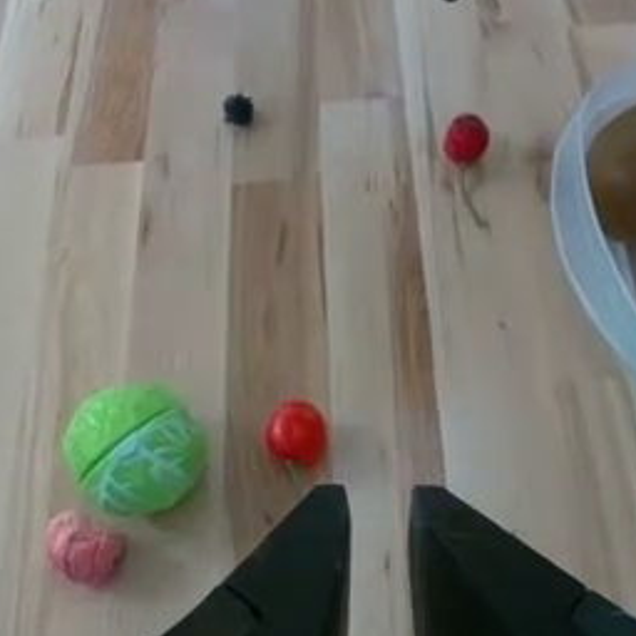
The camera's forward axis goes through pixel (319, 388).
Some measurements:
### Provide the 3D position vector of the tiny dark bead in the camera's frame, axes x right, y down, z forward, in cm.
-3.9, -13.6, 39.3

### Output the position of the green cabbage relative to the camera: x, y, z in cm, axes x right, y down, z forward.
-6.5, 2.2, 27.9

